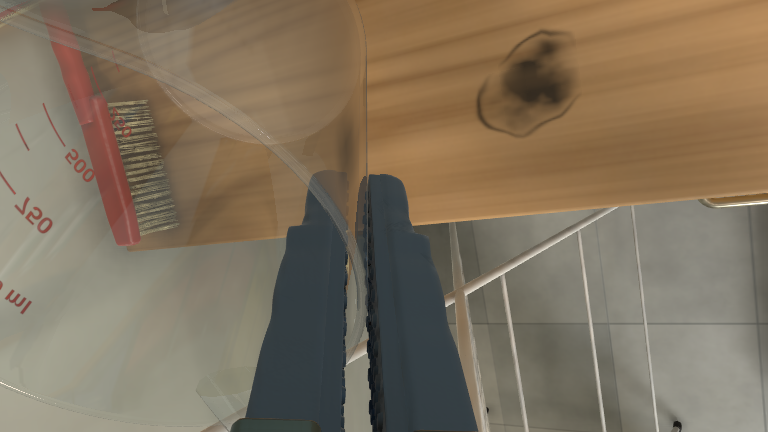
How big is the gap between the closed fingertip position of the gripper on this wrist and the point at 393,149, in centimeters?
31.7

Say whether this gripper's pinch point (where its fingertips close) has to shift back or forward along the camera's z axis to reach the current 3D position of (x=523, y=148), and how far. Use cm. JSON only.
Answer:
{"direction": "forward", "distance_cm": 26.2}

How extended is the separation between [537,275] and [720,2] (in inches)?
41.58

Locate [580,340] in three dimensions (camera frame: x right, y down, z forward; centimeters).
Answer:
(50.0, 31.7, 134.3)

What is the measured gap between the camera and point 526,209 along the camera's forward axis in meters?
0.44

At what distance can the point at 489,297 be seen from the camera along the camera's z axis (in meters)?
1.42

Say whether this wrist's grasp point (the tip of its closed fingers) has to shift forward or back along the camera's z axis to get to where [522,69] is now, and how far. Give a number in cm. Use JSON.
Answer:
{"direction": "forward", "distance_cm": 24.8}

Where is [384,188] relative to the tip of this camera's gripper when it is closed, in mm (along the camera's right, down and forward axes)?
(9, -2, -14)

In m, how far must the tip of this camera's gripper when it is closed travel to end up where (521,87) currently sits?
0.29

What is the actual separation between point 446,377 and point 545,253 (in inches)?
51.42

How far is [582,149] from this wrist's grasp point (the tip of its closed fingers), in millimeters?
296

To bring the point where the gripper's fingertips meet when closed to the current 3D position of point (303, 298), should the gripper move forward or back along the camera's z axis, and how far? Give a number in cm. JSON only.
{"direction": "back", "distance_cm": 6.5}

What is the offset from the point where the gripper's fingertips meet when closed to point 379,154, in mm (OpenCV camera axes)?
(5, -51, 319)

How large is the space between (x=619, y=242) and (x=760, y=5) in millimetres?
978

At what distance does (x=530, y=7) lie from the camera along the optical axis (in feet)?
1.32

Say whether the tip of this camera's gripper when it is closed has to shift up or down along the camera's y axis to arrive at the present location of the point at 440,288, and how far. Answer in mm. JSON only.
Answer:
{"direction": "down", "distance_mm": 22}

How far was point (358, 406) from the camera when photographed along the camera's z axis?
1.17m

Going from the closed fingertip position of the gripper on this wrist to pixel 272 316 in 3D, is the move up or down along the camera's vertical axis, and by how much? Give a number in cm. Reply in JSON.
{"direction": "down", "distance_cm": 2.5}

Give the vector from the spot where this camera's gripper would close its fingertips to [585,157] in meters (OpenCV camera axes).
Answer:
(0.166, -0.039, 0.243)

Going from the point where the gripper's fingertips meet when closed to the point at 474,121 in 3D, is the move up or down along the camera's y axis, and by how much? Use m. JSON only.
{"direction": "up", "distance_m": 0.073}
